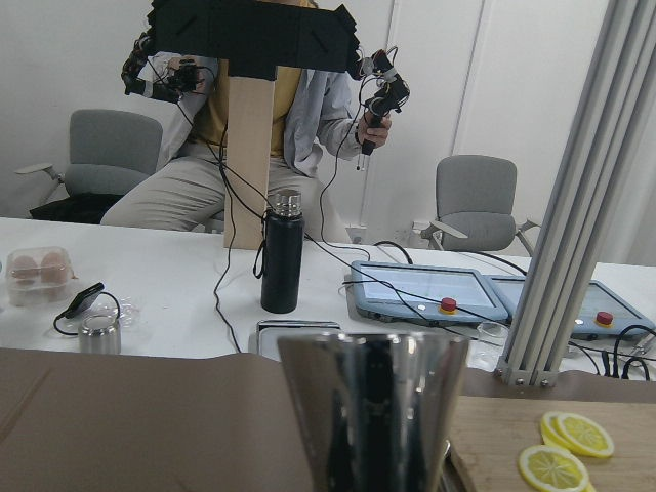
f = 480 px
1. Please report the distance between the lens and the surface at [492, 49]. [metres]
2.300
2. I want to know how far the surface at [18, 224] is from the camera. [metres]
1.146
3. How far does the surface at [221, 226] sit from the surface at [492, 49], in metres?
1.655
